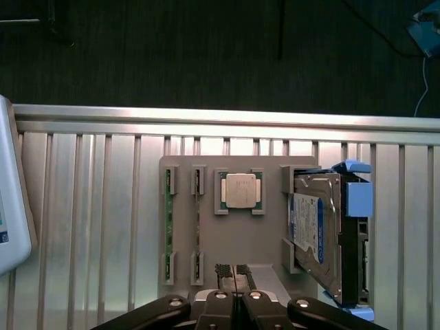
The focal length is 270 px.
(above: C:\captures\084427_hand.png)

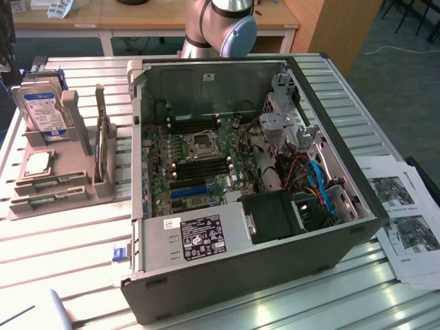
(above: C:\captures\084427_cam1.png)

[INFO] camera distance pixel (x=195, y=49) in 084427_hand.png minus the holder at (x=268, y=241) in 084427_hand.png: 34.2 inches
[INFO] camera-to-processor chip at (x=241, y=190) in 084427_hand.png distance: 13.4 inches
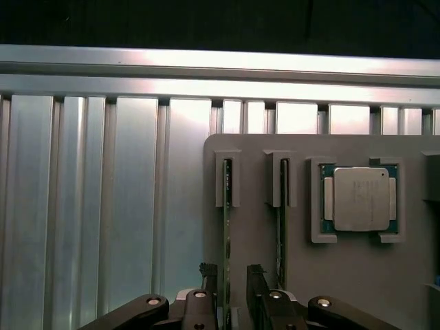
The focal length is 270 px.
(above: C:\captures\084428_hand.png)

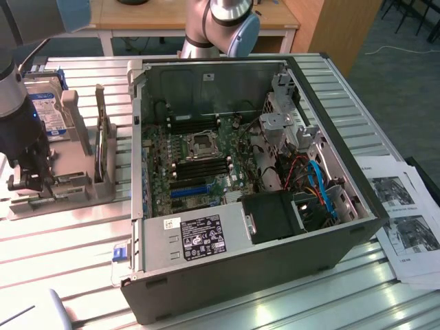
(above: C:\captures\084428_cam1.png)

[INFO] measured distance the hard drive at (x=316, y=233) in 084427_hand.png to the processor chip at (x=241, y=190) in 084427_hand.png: 4.5 inches
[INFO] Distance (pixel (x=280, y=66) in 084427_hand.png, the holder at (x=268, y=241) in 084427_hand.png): 41.4 inches
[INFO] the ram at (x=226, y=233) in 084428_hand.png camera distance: 6.8 inches
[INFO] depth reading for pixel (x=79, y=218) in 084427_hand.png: 14.1 inches
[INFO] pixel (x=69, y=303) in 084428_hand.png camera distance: 7.8 inches
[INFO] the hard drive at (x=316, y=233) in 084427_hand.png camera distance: 9.9 inches
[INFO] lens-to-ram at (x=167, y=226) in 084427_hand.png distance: 13.2 inches
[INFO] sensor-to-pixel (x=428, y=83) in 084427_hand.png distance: 49.1 inches
